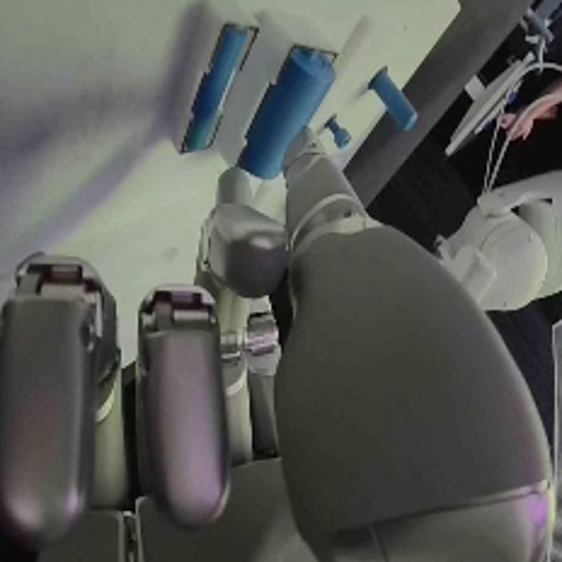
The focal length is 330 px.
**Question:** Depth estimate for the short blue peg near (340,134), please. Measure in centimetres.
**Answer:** 23.5 centimetres

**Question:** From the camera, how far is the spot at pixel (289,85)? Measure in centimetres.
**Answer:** 13.4 centimetres

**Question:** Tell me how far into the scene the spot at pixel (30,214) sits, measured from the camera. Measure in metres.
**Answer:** 0.111 metres

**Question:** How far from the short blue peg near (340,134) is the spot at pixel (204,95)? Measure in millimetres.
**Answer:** 138 millimetres

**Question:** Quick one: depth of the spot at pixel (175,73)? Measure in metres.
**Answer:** 0.118 metres

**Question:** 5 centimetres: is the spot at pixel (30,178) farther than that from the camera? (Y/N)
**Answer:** Y

